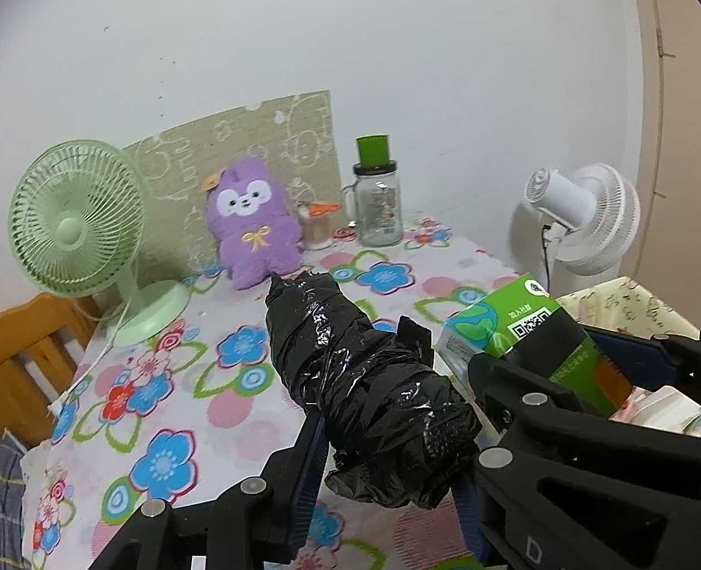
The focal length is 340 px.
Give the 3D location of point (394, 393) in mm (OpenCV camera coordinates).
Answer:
(12, 30, 90)

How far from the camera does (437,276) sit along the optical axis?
1.561ft

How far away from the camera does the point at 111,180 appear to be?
0.340 m

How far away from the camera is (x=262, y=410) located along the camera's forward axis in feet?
1.028

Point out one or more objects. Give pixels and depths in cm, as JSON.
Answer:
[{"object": "black plastic-bag roll", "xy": [363, 384], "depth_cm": 10.1}, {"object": "cloth bin", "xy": [630, 306], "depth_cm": 24.2}, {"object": "flowered tablecloth", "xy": [167, 424], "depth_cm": 31.0}]

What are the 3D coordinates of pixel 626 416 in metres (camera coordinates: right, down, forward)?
(0.189, 0.084, 0.166)

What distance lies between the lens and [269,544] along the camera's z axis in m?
0.056

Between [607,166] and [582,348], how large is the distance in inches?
30.50

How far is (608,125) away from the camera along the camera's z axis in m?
0.763

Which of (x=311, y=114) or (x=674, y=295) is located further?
(x=674, y=295)

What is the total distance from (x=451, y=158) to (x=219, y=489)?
726mm

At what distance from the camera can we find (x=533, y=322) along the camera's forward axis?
0.391ft

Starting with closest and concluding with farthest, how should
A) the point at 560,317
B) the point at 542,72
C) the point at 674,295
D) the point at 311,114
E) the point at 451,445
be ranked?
the point at 451,445, the point at 560,317, the point at 311,114, the point at 542,72, the point at 674,295

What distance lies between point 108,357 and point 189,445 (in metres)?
0.280

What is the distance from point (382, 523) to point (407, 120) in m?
0.673

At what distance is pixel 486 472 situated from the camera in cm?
5.4

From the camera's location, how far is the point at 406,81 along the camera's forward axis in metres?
0.595

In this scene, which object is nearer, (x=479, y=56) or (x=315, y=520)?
(x=315, y=520)
